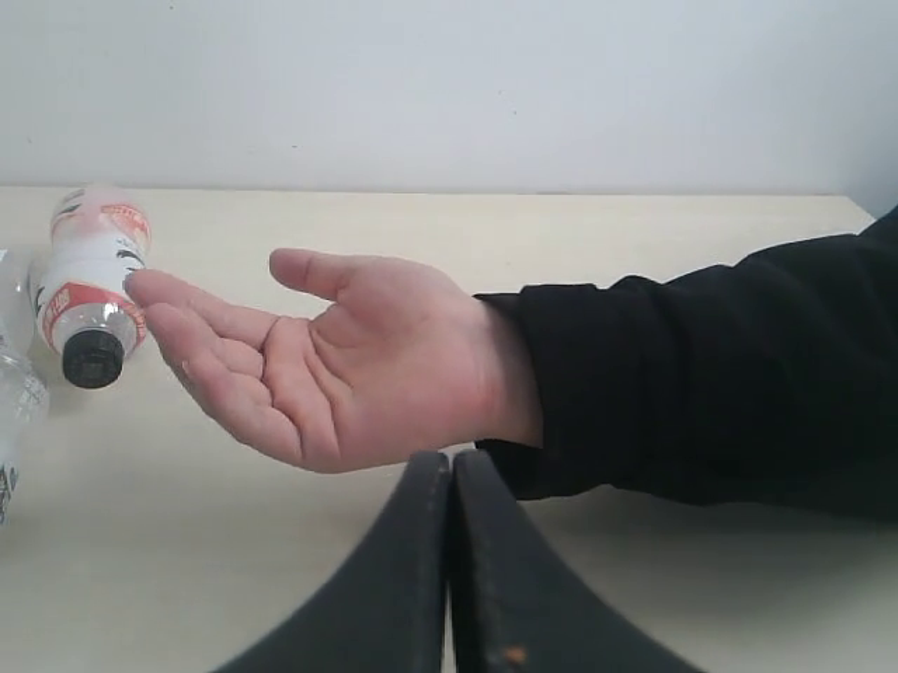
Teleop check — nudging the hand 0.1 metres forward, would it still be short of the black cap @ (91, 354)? yep
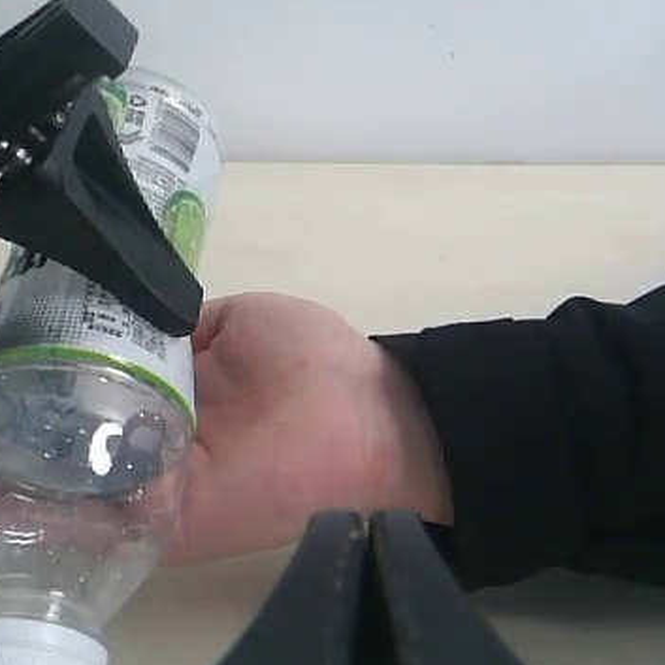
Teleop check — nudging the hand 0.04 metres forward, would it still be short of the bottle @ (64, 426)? yep
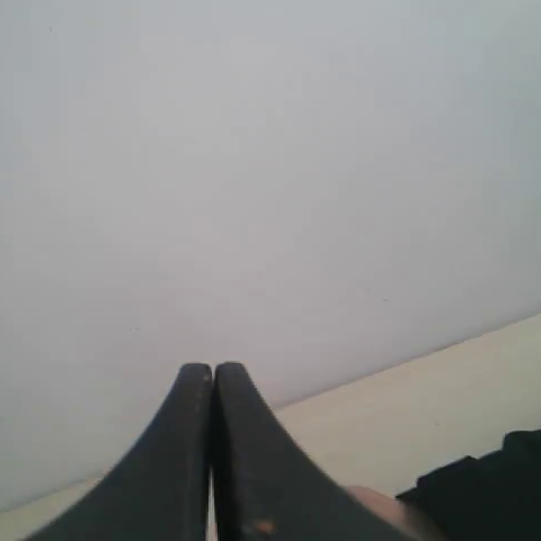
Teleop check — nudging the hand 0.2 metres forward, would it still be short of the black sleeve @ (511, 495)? nope
